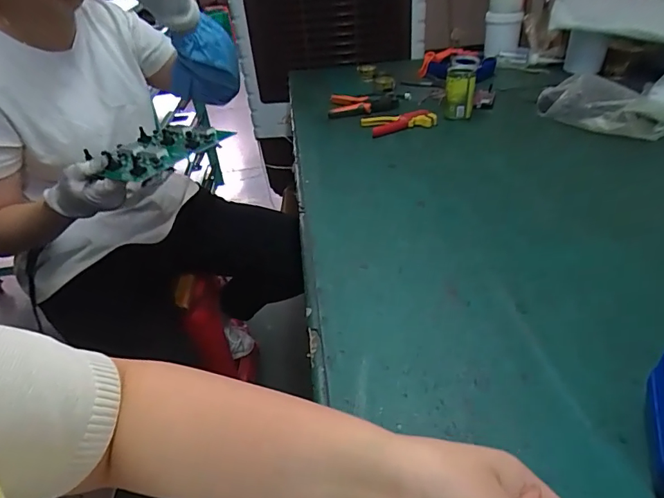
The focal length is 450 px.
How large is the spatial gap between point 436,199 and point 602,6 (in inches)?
31.09

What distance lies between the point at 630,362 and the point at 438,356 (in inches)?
7.76

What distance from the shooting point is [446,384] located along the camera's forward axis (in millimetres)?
457

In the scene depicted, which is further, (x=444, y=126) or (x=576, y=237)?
(x=444, y=126)

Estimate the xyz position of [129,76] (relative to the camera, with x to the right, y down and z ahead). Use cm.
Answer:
(-39.1, -33.5, 87.6)

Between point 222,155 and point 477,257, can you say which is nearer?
point 477,257

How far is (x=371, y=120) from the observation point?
106.1 cm

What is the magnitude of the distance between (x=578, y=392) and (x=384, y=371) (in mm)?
190

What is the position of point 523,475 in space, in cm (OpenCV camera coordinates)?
(11.9, 14.0, 27.7)

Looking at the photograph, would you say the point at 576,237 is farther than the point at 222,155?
No

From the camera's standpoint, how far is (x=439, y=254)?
64.4cm

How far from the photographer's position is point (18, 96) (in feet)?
2.393

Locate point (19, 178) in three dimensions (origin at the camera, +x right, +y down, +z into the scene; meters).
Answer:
(-0.537, -0.121, 0.783)

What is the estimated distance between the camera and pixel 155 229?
0.915m

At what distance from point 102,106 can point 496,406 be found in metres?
0.809

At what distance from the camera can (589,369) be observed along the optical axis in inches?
17.96

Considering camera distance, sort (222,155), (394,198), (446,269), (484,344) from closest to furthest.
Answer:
1. (484,344)
2. (446,269)
3. (394,198)
4. (222,155)

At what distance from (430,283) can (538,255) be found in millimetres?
164

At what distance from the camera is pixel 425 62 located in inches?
53.09

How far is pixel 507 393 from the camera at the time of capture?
0.443 metres

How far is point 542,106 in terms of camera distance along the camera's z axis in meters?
1.014

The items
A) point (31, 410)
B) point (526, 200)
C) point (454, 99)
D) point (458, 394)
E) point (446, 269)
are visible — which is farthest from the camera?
point (454, 99)

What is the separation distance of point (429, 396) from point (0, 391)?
351 millimetres
